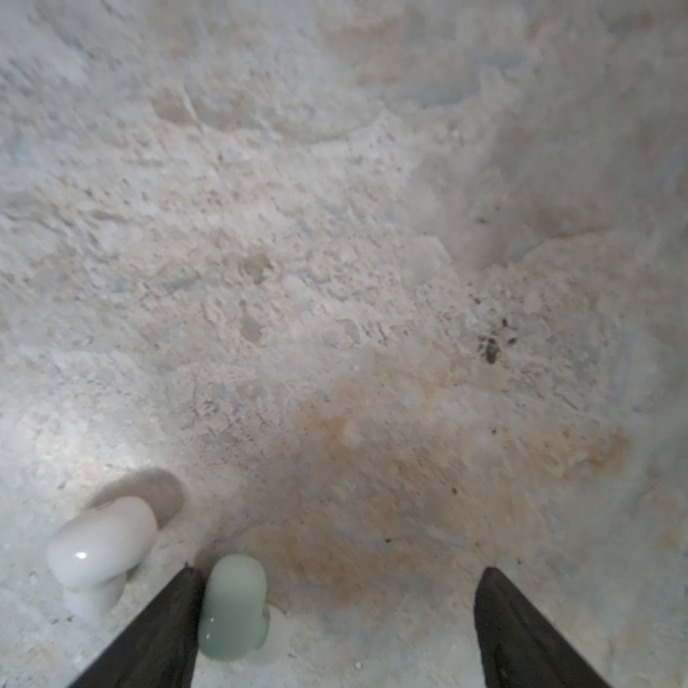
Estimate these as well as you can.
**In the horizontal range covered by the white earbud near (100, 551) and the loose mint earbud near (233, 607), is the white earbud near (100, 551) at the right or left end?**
left

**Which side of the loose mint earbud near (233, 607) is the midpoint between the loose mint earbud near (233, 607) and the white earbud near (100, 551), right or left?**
left

